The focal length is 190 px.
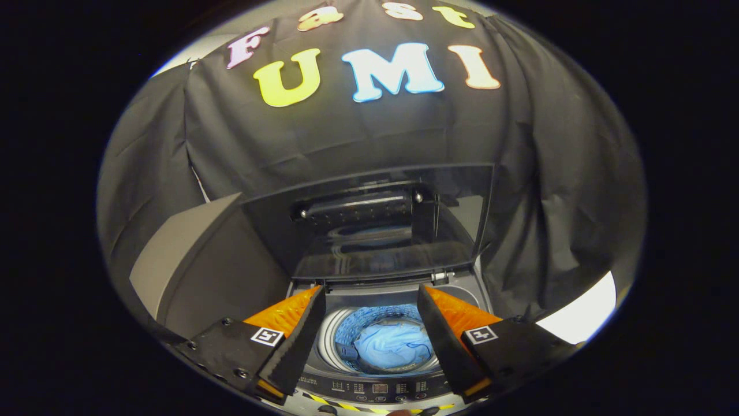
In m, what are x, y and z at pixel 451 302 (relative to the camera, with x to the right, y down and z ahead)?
(0.053, 0.068, 0.109)

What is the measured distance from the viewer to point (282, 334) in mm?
66

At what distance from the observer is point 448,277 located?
0.974ft

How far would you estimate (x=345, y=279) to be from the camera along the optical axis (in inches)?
12.71

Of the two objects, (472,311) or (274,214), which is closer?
(472,311)

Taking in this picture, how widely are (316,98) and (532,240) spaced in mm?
1249

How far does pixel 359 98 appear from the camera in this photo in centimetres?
59.4

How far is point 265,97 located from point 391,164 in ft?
2.235

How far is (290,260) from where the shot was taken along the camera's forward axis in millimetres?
306

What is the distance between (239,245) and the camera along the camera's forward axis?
24.9cm

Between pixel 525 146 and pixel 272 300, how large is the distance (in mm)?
1129

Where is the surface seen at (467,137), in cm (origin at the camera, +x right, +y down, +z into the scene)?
(38.1, -37.0, 64.1)

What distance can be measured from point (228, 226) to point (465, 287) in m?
0.406

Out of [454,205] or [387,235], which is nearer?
[454,205]

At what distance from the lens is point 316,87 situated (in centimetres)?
57.0

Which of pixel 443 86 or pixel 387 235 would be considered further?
pixel 443 86

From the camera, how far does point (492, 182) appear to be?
21.5 centimetres

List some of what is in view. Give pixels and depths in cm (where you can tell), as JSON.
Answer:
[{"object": "lid", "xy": [369, 231], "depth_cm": 25.8}, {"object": "flat control panel", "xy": [379, 390]}, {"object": "round drum", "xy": [340, 331]}]
